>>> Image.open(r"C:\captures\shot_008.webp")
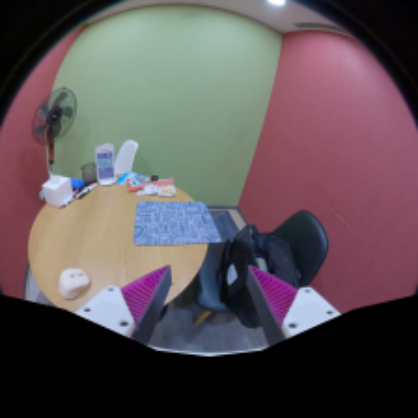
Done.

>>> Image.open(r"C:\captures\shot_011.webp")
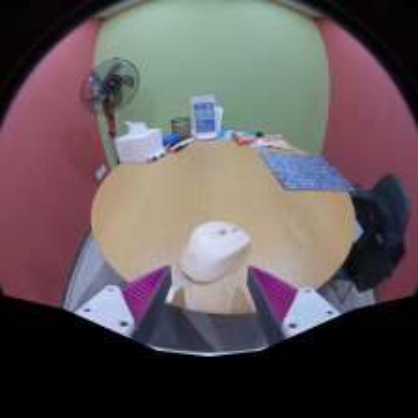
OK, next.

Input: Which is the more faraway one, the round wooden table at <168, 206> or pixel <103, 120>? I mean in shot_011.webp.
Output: pixel <103, 120>
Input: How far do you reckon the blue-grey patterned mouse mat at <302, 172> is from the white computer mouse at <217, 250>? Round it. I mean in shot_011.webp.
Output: ~0.40 meters
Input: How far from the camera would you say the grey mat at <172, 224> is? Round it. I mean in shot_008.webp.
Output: ~0.58 meters
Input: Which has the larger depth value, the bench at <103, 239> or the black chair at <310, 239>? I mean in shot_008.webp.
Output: the black chair
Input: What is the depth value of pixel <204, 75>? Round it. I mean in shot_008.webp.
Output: ~1.11 meters
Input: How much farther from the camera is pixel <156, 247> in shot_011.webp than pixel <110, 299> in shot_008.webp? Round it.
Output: 0.18 meters
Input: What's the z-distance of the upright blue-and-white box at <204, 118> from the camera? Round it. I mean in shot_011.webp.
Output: ~0.62 meters
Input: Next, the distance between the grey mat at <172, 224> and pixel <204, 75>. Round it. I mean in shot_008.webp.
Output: ~1.37 meters
